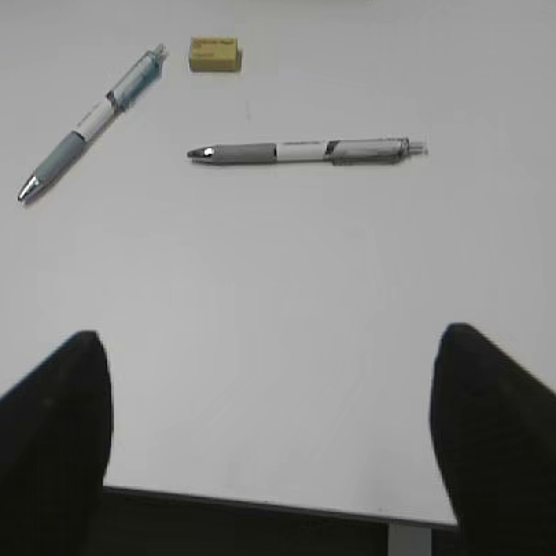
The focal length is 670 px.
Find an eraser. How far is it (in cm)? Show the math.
Position in the image: (213, 55)
Edges: (190, 54), (240, 54)
Apparent size = 240 - 190 = 50 px
Physical size ≈ 3.4 cm
Distance = focal length · physical size / apparent size = 670 · 3.4 / 50 = 45.6 cm
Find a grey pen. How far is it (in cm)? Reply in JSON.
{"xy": [146, 72], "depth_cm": 44.5}
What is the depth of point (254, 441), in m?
0.33
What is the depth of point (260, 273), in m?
0.37
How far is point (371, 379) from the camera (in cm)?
34.0
